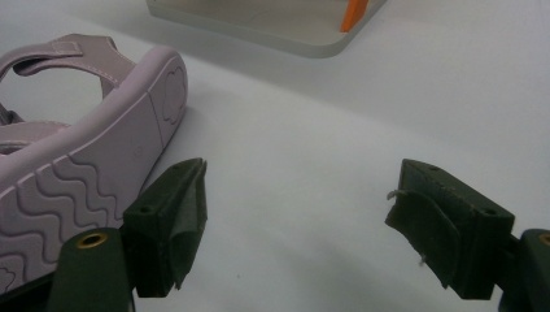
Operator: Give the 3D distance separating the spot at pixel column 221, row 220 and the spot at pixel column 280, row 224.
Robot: 0.032 m
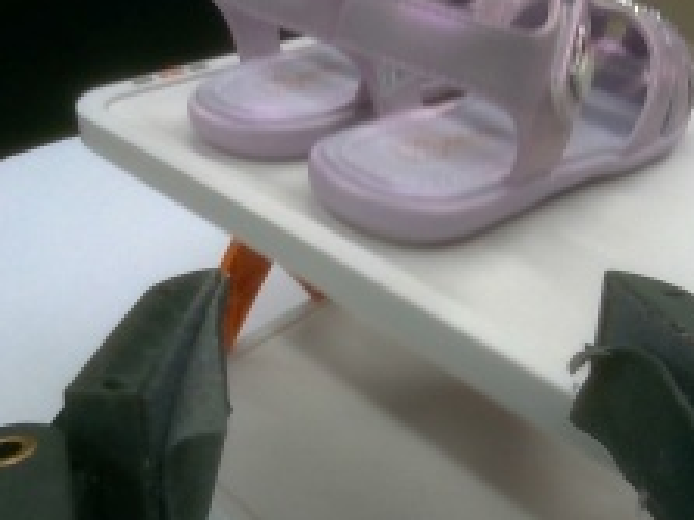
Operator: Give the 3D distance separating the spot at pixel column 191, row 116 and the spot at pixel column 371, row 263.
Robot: 0.091 m
